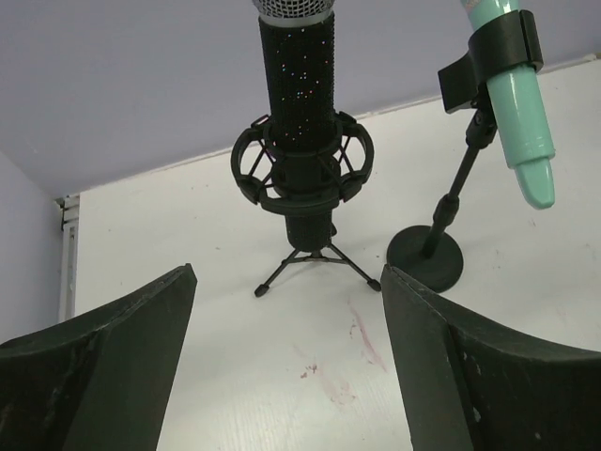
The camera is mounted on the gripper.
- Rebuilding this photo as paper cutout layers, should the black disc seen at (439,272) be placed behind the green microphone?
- Yes
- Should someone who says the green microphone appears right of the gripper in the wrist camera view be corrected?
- No
